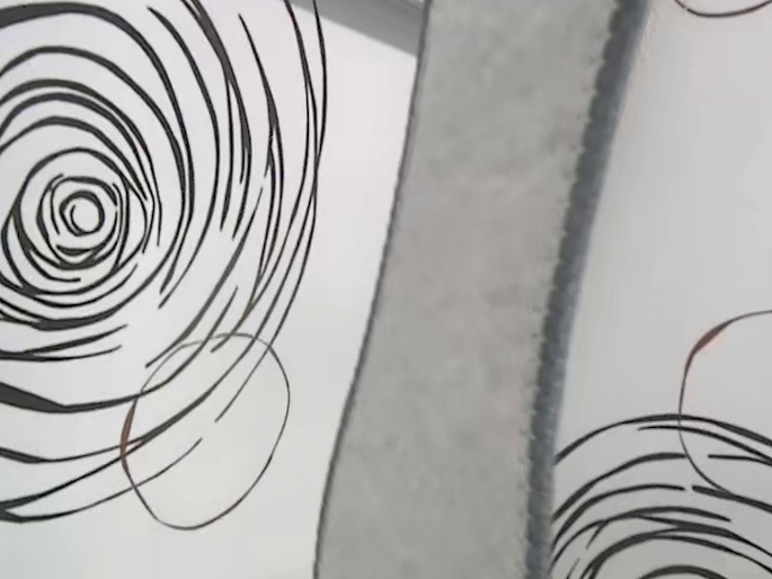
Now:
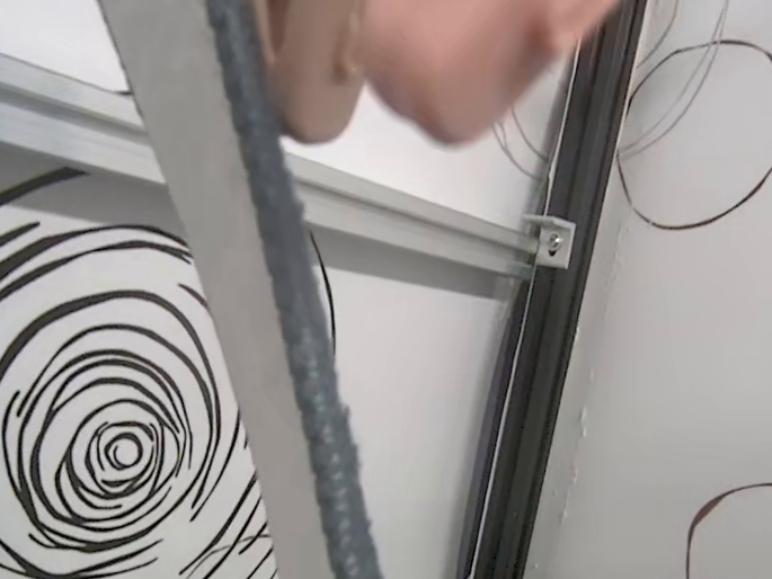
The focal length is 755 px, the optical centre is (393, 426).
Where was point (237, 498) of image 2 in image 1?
[211, 287]
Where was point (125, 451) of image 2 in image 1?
[84, 213]
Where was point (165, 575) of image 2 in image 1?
[130, 365]
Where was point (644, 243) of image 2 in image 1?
[673, 30]
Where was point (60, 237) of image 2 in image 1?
out of view
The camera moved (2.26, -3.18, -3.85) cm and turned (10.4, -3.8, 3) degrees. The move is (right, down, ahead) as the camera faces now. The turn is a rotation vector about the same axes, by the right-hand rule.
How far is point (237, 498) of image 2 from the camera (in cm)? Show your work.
Same point in image 1: (211, 287)
Lens distortion: small, but non-square pixels can throw off triangulation
Estimated depth ≈ 46.6 cm
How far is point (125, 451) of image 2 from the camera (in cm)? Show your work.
Same point in image 1: (84, 213)
Lens distortion: small, but non-square pixels can throw off triangulation
Estimated depth ≈ 40.0 cm
